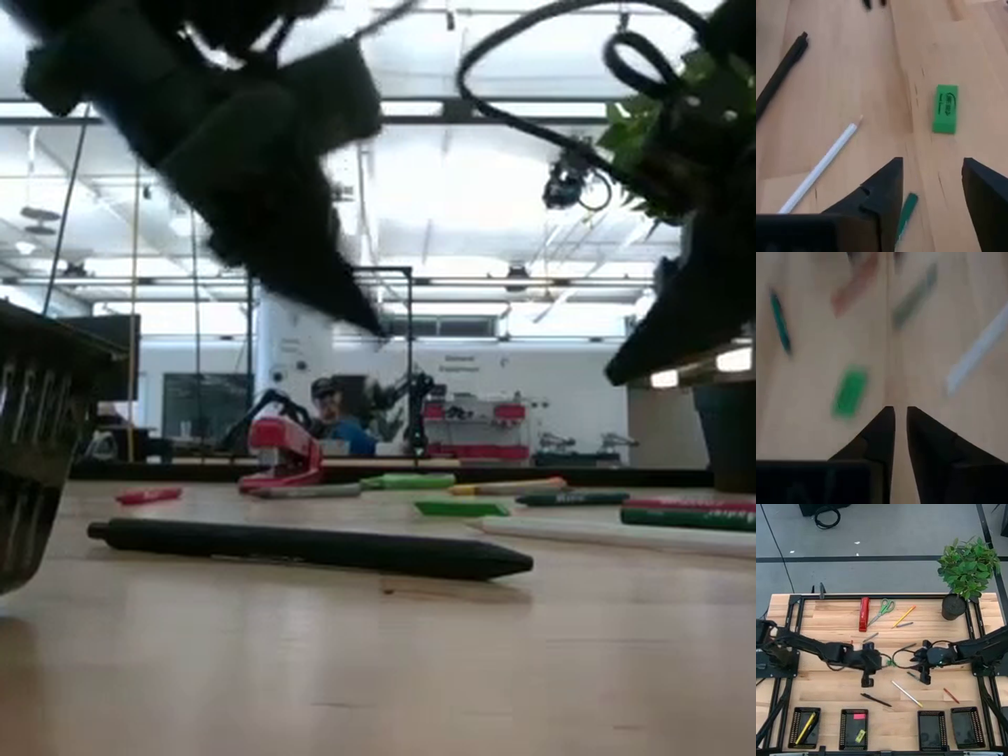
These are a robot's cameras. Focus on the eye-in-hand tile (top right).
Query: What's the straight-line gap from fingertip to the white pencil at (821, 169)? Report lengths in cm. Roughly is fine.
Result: Around 12 cm to the white pencil at (821, 169).
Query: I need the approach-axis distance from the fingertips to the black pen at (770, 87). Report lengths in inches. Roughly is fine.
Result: About 5 in.
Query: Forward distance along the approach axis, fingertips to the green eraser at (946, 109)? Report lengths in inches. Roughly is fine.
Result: That'd be 4 in.
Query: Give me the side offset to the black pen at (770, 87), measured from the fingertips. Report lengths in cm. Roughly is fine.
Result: 16 cm left, roughly.
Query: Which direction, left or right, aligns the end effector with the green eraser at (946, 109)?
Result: Right, as far as I can tell.
